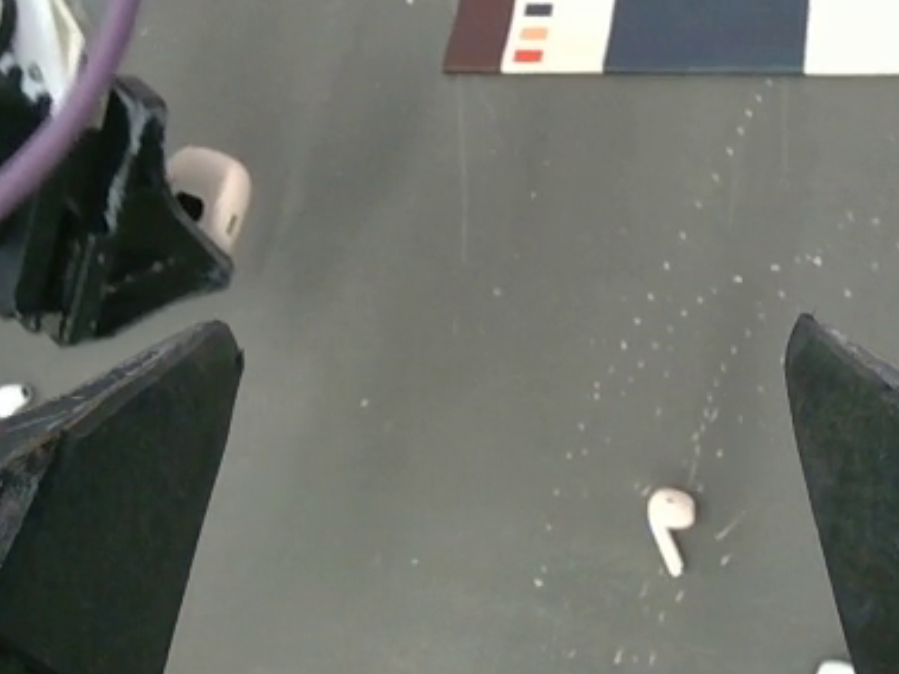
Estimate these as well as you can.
The lateral move that lines the hand up with the white earbud located at column 672, row 509 is 6cm to the right.
The gripper's remaining advance to be level with the white earbud located at column 672, row 509 is 6cm.
